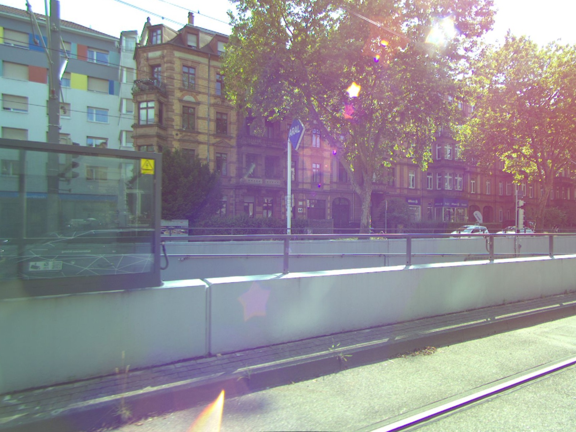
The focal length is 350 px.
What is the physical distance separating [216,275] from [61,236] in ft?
29.3

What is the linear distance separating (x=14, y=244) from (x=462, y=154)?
41.5 m

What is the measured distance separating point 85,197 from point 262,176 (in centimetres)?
3003

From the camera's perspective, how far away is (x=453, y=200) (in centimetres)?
4509

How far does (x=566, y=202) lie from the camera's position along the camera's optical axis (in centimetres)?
5949

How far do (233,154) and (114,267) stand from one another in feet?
77.0

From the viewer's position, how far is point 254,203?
33593 mm

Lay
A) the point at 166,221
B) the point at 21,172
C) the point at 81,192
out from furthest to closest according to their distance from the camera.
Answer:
the point at 166,221 → the point at 81,192 → the point at 21,172

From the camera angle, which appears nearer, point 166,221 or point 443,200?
point 166,221

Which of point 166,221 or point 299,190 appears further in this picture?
point 299,190

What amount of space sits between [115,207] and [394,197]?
36023 millimetres

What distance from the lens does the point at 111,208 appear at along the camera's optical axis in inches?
123

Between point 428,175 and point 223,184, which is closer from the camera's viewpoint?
point 223,184

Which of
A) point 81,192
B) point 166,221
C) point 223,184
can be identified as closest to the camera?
point 81,192

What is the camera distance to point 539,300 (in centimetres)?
605

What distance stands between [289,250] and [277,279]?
111 cm

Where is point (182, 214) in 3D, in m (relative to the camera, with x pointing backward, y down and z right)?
(-24.42, -0.08, -7.16)

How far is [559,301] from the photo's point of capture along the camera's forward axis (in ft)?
19.6

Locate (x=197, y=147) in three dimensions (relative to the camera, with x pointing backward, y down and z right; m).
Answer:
(-31.25, -5.75, -7.82)

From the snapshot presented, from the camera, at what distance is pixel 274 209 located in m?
34.5

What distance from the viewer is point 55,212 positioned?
2.87m

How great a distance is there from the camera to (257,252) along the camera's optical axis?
12355 mm

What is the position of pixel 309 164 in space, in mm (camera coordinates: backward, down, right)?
(-36575, -5107, 2224)
